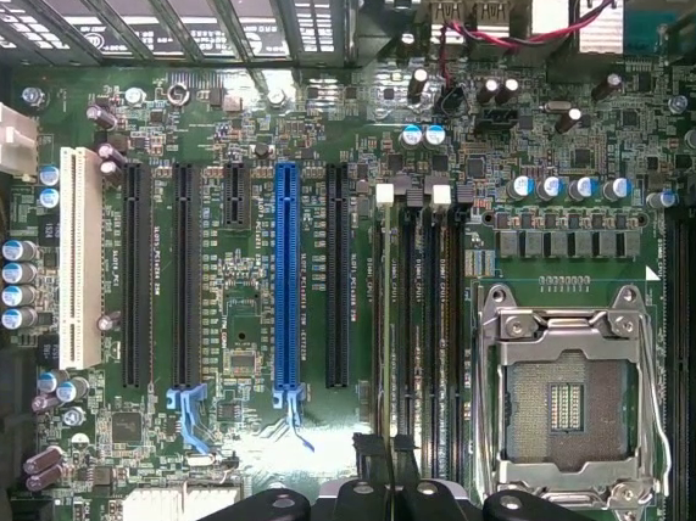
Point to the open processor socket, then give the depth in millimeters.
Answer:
[572,401], 194 millimeters

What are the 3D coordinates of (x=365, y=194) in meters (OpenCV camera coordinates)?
(0.007, -0.028, 0.200)

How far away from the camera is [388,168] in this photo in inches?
7.91

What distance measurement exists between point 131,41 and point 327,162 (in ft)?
0.284

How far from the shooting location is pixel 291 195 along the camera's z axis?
0.196m

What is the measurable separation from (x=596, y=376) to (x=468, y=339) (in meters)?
0.056

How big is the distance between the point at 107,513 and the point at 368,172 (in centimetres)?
17.7

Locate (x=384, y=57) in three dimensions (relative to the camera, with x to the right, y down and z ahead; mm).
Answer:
(16, -85, 203)

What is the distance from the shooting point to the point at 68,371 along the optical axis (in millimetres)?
195

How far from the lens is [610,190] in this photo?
19.6 centimetres

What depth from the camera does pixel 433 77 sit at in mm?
201

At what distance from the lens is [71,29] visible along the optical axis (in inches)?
6.93

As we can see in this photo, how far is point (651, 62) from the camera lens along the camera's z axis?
0.664 ft

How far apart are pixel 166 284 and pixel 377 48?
13.1 centimetres

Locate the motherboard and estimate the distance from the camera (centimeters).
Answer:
[246, 340], 19.9 centimeters

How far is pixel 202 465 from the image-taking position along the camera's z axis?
0.645ft
